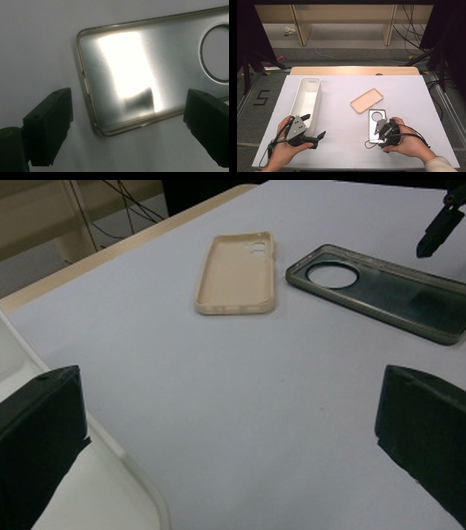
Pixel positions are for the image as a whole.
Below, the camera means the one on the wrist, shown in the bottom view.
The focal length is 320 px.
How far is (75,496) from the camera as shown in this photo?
0.637ft

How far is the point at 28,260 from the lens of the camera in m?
2.12

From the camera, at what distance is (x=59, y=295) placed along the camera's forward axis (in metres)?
0.38

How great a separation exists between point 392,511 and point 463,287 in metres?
0.24

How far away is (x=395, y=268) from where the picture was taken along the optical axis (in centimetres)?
35.2

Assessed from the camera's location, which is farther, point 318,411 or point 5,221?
point 5,221

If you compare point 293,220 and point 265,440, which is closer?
point 265,440

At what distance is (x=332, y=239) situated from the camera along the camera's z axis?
1.378 feet

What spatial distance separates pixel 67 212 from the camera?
148.5 cm

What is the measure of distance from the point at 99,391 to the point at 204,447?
10.9 centimetres

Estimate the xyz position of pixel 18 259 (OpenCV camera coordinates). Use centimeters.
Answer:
(-157.0, -69.9, 216.6)

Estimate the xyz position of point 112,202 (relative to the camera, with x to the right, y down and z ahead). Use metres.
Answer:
(-0.633, -0.802, 1.608)

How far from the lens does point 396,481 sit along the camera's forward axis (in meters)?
0.19

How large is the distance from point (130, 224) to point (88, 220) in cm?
57.8

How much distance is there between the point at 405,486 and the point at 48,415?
194mm

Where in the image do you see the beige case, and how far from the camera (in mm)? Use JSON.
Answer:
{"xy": [239, 271], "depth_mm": 382}

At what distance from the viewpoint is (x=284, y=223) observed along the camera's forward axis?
18.47 inches

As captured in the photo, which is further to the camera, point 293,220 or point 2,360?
point 293,220
